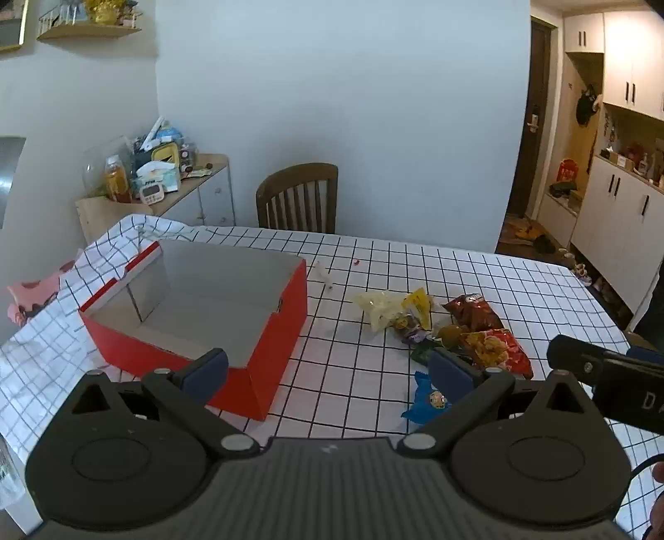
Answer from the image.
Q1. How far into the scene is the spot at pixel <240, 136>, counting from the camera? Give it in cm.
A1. ~120.6 cm

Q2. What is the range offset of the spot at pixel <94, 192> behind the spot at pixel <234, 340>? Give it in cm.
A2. ~30.4 cm

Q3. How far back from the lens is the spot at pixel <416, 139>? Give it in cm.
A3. ~115.2 cm

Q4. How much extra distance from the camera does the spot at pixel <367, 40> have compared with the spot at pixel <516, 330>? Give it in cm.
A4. ~46.5 cm

